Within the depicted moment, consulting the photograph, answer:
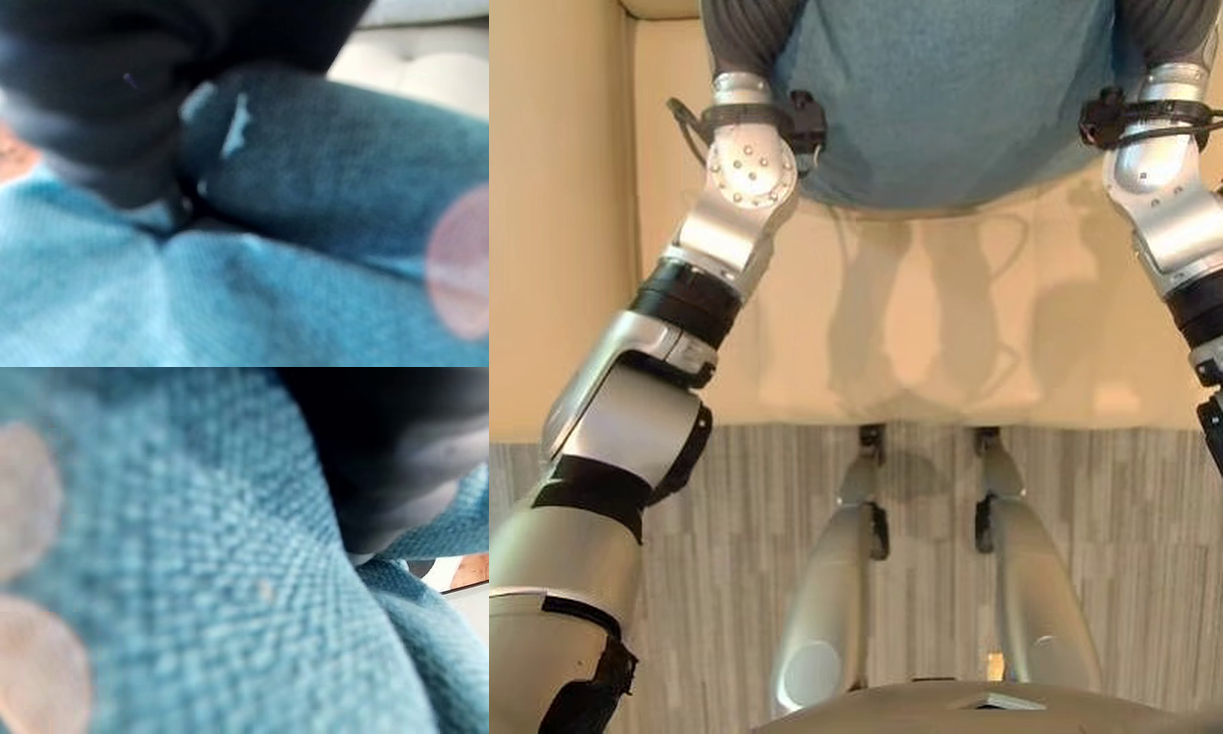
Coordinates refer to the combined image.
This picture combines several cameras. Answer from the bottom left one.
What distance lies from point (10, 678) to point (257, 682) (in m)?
0.043

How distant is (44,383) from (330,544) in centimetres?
6.4

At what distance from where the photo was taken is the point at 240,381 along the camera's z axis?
4.6cm

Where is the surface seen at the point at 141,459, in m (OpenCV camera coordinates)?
(-0.019, -0.019, 0.042)

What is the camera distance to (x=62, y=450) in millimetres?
41

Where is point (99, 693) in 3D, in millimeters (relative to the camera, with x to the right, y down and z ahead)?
(-24, 20, 38)

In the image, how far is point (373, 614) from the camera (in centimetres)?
6.0

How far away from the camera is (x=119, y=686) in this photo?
0.038 m

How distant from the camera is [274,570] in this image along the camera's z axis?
0.050 m

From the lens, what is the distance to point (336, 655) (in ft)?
0.163

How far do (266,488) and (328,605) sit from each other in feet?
0.094

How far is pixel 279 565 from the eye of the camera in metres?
0.051

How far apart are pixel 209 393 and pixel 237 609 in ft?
0.135

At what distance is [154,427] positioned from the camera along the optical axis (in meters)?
0.043
